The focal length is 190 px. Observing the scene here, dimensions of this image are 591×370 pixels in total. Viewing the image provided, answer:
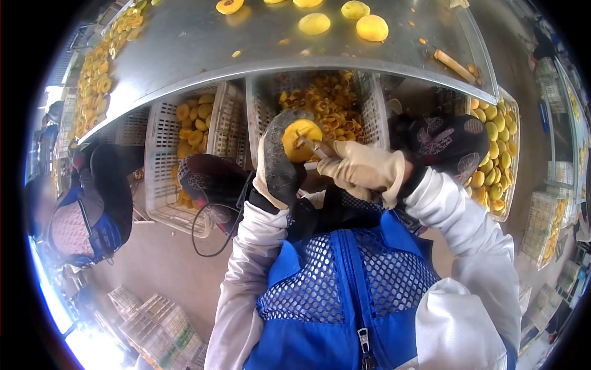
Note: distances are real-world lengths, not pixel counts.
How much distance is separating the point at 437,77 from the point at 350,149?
0.234 m

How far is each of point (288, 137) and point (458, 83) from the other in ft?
1.152

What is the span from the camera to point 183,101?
622 millimetres

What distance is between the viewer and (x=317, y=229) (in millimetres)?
284

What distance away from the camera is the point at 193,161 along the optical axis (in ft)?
1.220

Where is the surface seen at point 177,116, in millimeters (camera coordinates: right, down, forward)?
(-594, -328, 622)

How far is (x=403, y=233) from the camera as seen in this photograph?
8.78 inches

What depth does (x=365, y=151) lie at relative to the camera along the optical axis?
24.8 cm

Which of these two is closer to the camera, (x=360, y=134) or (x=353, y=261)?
(x=353, y=261)

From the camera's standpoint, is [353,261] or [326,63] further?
[326,63]

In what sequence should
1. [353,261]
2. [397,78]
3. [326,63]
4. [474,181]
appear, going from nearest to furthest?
1. [353,261]
2. [326,63]
3. [397,78]
4. [474,181]

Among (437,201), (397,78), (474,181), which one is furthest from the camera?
(474,181)

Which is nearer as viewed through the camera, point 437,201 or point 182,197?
point 437,201

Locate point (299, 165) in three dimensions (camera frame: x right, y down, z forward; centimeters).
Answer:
(-2.3, -4.1, 30.5)

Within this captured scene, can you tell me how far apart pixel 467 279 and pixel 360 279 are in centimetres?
17.0

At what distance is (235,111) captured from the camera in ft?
1.941

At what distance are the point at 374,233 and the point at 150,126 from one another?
2.632 ft

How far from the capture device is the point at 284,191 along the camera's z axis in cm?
29.2

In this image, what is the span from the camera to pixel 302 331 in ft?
0.497

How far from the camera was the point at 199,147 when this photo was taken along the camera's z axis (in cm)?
67.2

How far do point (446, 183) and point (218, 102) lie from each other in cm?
57.5

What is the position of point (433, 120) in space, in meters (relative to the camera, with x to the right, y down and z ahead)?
(0.296, -0.173, 0.374)

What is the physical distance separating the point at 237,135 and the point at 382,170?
1.921 feet
